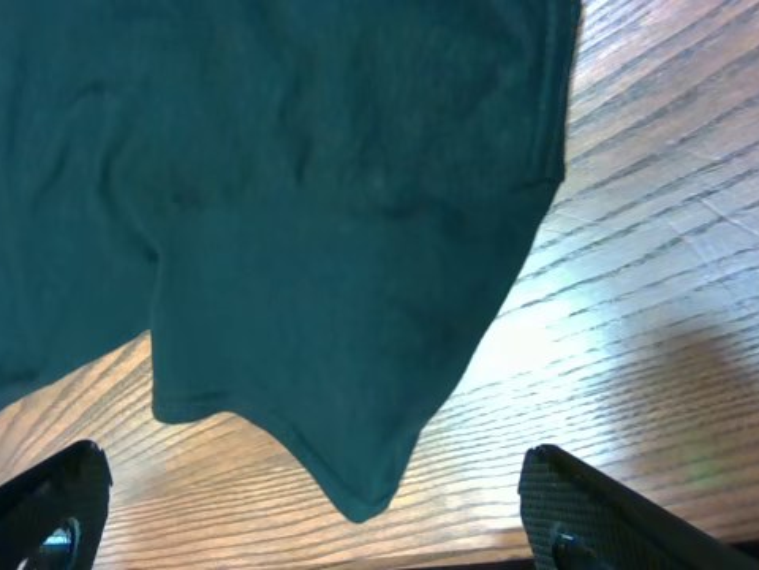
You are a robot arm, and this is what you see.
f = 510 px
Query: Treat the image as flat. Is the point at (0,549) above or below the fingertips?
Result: below
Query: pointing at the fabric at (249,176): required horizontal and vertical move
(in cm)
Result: left by 2.8 cm, up by 2.1 cm
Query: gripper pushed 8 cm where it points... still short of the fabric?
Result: yes
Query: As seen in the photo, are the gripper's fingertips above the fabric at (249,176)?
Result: no
